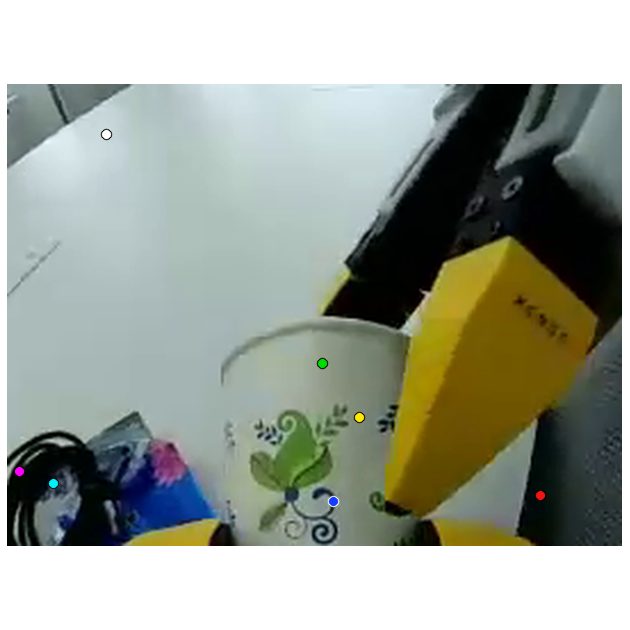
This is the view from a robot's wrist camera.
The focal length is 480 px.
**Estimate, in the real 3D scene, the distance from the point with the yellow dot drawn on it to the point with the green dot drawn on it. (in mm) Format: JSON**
{"result_mm": 16}

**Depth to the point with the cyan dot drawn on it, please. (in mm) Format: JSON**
{"result_mm": 269}

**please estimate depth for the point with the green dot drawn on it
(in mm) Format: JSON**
{"result_mm": 117}

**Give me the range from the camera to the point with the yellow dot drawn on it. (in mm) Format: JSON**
{"result_mm": 112}

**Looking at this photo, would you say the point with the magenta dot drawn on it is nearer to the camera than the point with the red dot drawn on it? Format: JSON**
{"result": false}

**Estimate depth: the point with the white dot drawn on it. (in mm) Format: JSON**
{"result_mm": 905}

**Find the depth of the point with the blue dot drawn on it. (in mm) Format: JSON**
{"result_mm": 102}

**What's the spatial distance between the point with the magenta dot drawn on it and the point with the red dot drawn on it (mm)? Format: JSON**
{"result_mm": 315}

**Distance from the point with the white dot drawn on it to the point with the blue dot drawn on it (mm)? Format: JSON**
{"result_mm": 1013}

